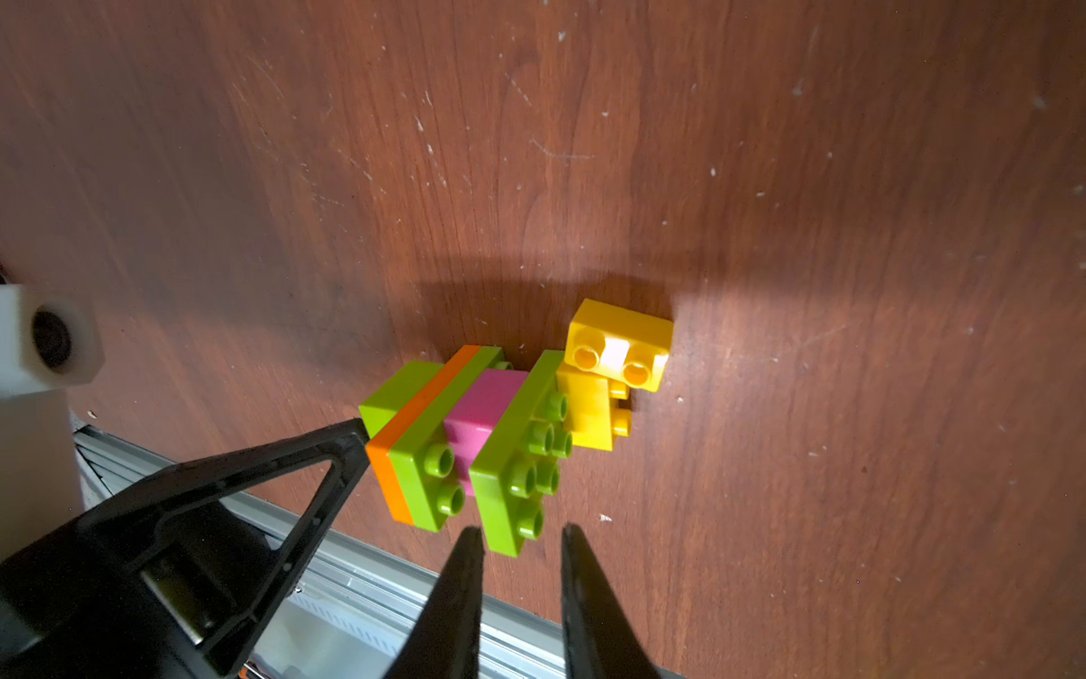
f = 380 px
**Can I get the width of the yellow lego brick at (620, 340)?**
roughly 0.031 m

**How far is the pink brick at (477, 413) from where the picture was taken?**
roughly 0.126 m

